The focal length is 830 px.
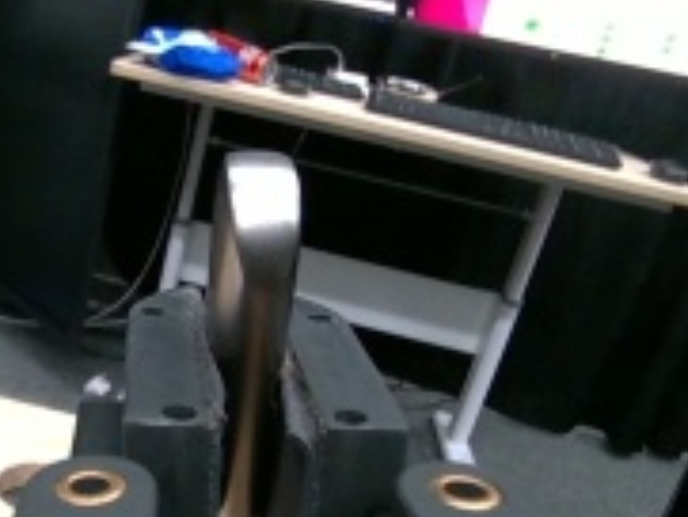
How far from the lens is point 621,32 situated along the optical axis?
1.676m

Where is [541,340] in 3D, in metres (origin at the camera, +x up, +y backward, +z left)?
(-0.204, -2.146, -0.465)

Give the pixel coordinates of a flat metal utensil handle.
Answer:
(252, 283)

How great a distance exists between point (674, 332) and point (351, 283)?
2.508ft

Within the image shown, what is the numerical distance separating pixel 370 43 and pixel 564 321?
807 mm

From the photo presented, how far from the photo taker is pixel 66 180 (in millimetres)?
1661

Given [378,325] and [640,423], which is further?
[640,423]

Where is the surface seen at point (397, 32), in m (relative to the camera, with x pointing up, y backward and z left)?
(0.488, -1.913, -0.102)

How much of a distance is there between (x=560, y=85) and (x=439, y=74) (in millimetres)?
255

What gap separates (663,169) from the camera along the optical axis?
5.043ft

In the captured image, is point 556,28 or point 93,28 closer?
point 93,28

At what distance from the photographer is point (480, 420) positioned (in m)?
2.172

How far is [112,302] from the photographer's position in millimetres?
2005

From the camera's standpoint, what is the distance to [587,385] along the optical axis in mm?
2192

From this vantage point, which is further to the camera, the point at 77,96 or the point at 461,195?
the point at 461,195

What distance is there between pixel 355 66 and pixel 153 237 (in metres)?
0.619

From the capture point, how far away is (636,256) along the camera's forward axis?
6.827 ft

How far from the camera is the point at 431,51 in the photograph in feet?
6.321
